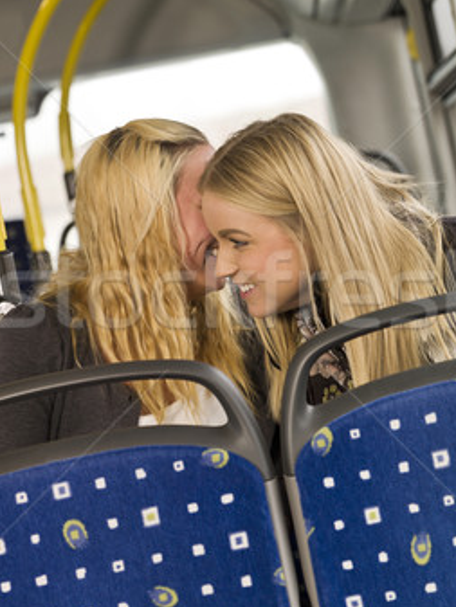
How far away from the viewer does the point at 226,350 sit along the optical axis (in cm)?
226

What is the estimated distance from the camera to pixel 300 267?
7.09 ft

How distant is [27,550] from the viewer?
1311mm

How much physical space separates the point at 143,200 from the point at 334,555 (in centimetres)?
110

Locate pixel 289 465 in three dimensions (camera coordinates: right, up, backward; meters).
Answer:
(0.08, -0.20, -1.32)

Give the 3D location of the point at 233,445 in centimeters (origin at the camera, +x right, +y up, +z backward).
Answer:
(1, -18, -132)

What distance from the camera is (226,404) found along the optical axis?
1341mm

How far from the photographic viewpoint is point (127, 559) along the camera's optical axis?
51.7 inches

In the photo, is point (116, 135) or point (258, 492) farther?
point (116, 135)

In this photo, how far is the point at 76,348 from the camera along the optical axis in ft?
6.81

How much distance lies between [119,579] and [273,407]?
2.72ft

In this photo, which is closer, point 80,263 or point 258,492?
point 258,492

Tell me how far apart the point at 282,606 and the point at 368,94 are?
3978mm

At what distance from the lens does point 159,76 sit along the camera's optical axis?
211 inches

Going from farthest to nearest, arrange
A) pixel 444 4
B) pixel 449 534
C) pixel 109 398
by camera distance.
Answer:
pixel 444 4, pixel 109 398, pixel 449 534

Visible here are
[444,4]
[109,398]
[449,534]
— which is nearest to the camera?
[449,534]

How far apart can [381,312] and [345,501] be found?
26 centimetres

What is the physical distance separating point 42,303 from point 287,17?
3.46 metres

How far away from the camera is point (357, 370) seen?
1.94m

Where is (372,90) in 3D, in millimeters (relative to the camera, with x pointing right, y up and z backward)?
(677, 999, -4998)

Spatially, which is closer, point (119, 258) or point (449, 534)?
point (449, 534)

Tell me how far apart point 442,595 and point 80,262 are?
1.24 metres

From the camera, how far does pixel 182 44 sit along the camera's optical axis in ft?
17.5
